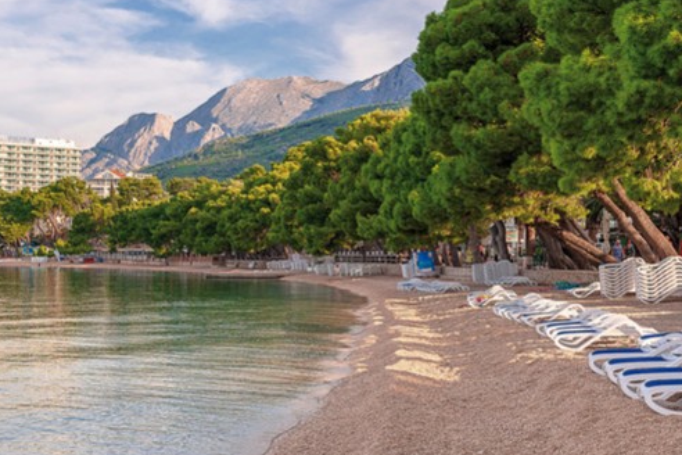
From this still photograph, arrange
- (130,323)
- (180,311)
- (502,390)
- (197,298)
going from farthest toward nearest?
(197,298), (180,311), (130,323), (502,390)

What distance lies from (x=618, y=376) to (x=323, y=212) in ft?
176

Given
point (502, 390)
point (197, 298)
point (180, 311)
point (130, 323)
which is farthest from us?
point (197, 298)

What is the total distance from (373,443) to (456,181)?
73.7ft

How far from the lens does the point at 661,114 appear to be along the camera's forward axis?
17.0 m

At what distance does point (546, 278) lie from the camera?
35214 millimetres

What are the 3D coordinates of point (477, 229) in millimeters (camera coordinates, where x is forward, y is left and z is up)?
(41343, -5965, -131)

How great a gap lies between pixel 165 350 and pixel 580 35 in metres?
11.6

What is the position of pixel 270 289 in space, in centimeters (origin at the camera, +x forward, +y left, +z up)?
(5291, 392, -351)

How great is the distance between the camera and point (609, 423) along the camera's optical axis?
7.89 metres

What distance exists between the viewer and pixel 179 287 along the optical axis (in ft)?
186

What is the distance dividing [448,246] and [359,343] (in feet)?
111

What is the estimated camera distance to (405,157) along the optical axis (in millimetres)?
40307

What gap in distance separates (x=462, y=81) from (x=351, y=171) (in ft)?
79.8

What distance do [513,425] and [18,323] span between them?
73.7 ft

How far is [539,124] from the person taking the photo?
23.3 metres

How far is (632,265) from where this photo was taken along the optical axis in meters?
23.5

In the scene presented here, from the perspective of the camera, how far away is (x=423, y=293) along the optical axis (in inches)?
1441

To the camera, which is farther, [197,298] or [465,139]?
[197,298]

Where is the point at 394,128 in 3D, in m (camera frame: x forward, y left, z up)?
(45.53, -2.56, 4.69)

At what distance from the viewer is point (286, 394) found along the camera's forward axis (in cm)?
1373

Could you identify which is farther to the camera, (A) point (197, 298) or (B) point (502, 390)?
(A) point (197, 298)
